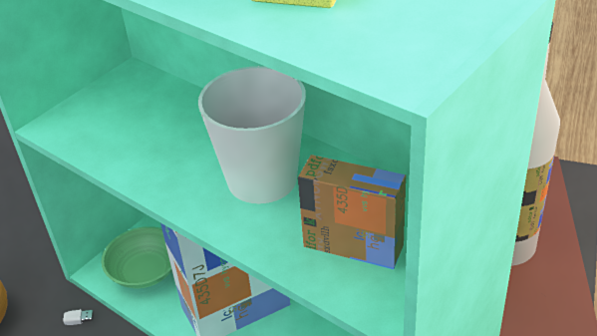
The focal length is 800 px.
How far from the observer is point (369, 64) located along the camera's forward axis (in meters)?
0.461

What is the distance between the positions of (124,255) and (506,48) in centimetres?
60.2

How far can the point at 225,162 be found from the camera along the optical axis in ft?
2.195

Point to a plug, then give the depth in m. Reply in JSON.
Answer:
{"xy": [78, 317], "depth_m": 0.895}

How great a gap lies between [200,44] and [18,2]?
173 millimetres

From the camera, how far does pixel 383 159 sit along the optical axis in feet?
2.341

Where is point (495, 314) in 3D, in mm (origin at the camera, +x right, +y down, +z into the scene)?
(175, 130, 710)

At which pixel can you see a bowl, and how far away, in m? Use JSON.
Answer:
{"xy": [137, 258], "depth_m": 0.951}

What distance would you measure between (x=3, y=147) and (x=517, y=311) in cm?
74.1

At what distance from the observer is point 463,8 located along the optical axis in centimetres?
50.1

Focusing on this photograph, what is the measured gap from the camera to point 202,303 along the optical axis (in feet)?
2.674

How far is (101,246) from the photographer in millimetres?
965

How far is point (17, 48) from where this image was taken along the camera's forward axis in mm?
760

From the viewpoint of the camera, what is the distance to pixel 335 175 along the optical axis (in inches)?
23.68

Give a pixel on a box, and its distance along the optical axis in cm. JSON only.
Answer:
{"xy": [352, 210], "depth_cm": 60.5}

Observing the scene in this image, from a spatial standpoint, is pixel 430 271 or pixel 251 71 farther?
pixel 251 71

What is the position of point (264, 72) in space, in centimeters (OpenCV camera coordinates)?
(-2.9, -8.3, 69.1)
